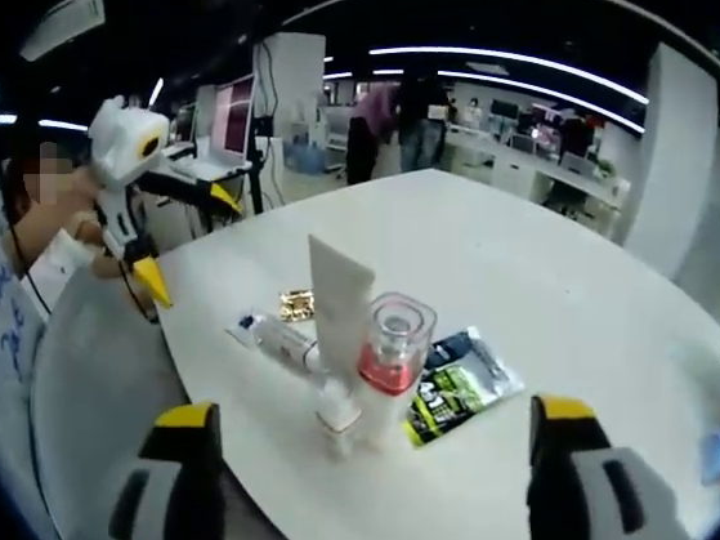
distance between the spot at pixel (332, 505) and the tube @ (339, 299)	0.188 metres
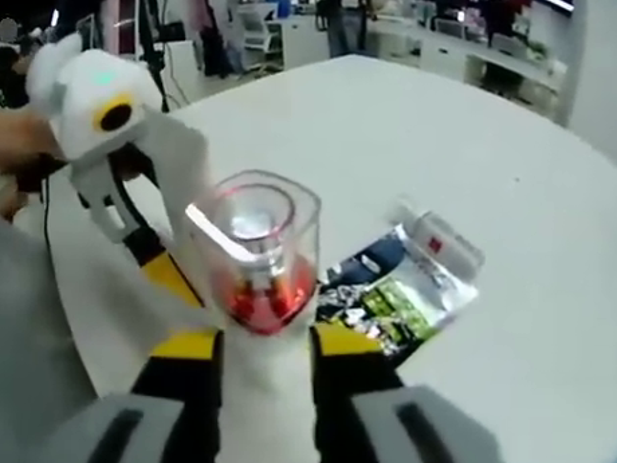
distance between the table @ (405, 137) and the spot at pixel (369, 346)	0.445 metres
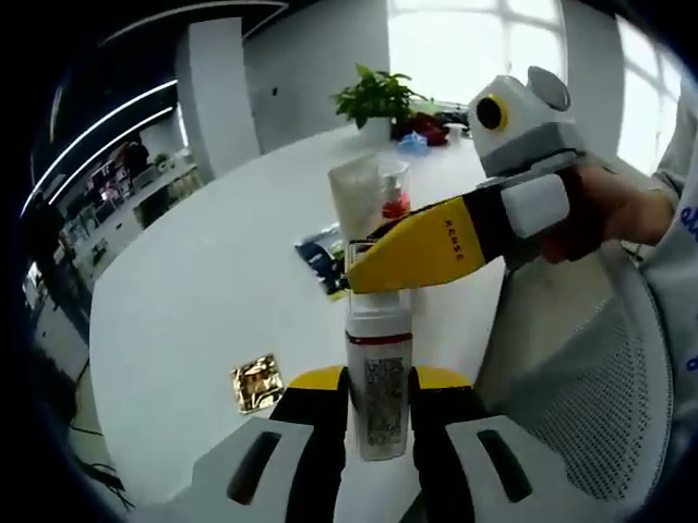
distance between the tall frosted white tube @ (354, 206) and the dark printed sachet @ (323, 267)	0.193 metres
